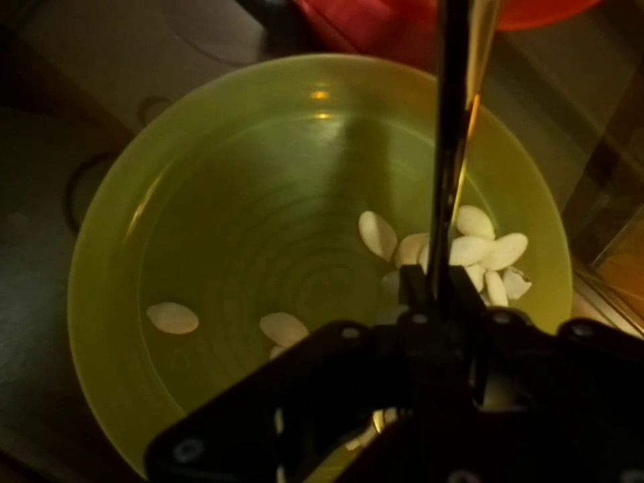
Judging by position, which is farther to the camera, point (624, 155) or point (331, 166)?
point (624, 155)

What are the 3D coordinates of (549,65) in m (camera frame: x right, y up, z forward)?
(0.133, 0.103, 0.282)

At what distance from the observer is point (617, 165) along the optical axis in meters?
0.295

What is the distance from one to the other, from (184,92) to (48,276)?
12.1 centimetres

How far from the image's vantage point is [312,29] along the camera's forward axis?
25.1 centimetres

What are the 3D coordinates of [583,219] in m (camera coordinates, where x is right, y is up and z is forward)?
(0.162, 0.014, 0.298)

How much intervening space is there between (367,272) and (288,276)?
0.036 m

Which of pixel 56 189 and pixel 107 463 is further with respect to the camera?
pixel 56 189

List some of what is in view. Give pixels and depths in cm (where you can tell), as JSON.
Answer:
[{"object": "plate", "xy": [229, 221], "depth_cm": 21.1}, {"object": "metal spoon", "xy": [451, 155]}]

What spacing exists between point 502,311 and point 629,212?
227 millimetres

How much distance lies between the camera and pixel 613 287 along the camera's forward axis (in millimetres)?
310

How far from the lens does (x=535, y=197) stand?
197 mm

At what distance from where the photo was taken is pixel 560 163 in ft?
0.959

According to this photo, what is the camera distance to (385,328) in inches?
5.16

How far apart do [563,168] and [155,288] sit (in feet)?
0.788

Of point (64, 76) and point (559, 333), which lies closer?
point (559, 333)

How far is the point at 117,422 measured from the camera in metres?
0.182

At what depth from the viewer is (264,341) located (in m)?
0.217
